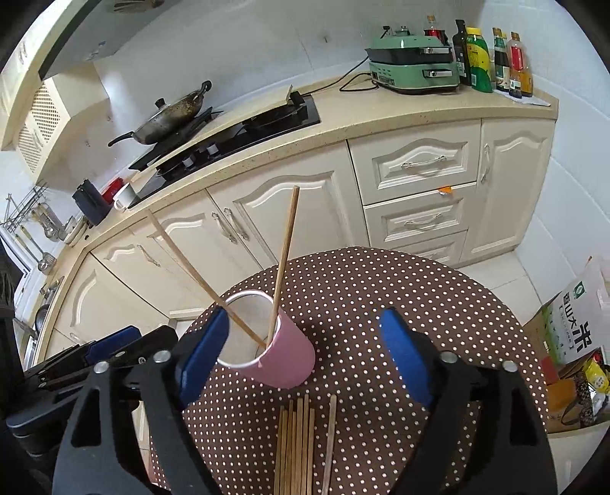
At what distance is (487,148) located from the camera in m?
0.482

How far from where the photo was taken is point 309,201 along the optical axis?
644mm

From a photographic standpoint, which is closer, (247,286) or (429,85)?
(247,286)

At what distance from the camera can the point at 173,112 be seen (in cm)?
59.3

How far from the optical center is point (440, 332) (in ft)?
0.742

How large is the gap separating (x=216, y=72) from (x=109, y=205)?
83.2 centimetres

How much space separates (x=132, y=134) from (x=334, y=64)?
0.854m

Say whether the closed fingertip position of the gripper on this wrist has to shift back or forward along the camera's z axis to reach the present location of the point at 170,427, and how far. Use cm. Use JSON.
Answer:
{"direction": "back", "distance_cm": 8.8}

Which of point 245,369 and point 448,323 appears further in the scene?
point 448,323

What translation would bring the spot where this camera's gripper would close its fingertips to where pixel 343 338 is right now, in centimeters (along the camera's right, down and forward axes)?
(4.6, 7.2, 13.8)

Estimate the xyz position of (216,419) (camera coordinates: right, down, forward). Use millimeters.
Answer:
(-117, 227, 234)

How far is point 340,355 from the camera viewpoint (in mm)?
253

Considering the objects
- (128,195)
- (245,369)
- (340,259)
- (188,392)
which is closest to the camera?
(188,392)

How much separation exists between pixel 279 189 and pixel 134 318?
104.2 centimetres

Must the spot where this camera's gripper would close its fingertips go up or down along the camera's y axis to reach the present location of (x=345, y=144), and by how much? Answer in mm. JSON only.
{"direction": "up", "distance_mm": 284}

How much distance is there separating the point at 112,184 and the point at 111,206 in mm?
207

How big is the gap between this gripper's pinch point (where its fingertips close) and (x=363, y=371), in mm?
158

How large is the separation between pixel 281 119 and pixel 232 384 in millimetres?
695

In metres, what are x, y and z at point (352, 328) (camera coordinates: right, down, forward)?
(0.059, 0.098, 0.272)

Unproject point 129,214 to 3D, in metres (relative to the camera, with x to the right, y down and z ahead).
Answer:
(-0.616, -0.121, 0.656)

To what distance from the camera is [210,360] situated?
84mm

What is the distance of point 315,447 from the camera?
186 mm

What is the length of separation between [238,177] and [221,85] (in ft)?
2.050

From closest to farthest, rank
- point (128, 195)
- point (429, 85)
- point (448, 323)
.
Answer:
point (448, 323) < point (429, 85) < point (128, 195)

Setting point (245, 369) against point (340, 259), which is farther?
point (340, 259)

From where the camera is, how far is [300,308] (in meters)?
0.315

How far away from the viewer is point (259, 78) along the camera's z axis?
2.667ft
